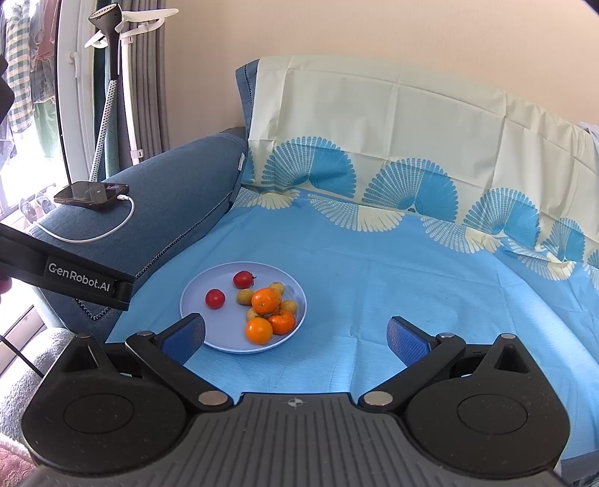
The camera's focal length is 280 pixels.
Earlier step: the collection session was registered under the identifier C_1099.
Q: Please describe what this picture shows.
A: A black two-jawed gripper faces a plate of small fruits resting on a sofa draped with a blue and cream cloth, beside a blue armrest and a window.
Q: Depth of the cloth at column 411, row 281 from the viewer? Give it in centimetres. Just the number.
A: 51.5
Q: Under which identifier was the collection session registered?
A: The collection session was registered under the identifier C_1099.
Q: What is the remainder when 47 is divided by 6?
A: The remainder is 5.
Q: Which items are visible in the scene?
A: A gripper, a plate, small round fruits, a patterned cloth, a blue sofa armrest, a phone, a white cable, a curtain and hanging clothes are visible.
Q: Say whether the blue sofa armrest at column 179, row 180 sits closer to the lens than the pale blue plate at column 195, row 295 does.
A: No.
